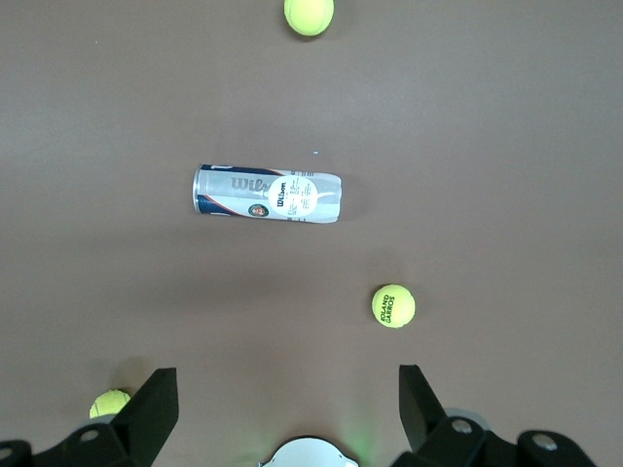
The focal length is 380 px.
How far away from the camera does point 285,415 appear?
692 mm

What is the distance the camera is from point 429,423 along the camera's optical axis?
0.113 metres

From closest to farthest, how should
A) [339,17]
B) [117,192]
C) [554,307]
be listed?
[339,17] < [117,192] < [554,307]

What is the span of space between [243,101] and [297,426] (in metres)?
0.579

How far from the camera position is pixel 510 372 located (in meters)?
0.677

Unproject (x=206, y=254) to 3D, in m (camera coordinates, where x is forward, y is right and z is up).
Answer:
(0.625, -0.177, -0.032)

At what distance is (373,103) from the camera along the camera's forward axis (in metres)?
0.576

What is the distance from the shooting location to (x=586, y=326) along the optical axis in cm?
65.9

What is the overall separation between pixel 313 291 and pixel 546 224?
40.2 cm

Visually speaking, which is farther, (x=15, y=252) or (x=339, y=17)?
(x=15, y=252)

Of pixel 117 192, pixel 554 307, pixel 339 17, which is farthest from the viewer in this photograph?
pixel 554 307

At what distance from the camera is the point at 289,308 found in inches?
25.46

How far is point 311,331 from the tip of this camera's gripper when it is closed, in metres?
0.504

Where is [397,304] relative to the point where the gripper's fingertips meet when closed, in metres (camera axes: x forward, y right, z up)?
(0.421, 0.141, -0.047)

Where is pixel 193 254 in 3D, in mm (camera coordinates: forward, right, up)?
(625, -200, -32)

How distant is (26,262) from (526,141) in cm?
83.9

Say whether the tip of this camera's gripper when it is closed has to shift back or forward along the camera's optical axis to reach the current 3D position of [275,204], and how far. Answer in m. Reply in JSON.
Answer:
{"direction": "forward", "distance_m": 0.374}

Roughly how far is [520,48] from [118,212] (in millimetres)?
675

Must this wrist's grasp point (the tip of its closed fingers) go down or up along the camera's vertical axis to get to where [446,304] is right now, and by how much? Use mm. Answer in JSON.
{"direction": "down", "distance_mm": 59}

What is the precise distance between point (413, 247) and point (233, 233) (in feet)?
0.978

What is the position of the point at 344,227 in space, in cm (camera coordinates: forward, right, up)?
(61.7, 4.9, 1.3)

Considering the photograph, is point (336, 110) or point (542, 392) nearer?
point (336, 110)

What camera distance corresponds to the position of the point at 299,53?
0.560m

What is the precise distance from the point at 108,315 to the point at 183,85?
40.7 centimetres

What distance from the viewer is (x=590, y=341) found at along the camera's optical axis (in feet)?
2.184

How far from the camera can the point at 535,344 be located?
666 mm

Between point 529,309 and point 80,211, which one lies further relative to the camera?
point 529,309
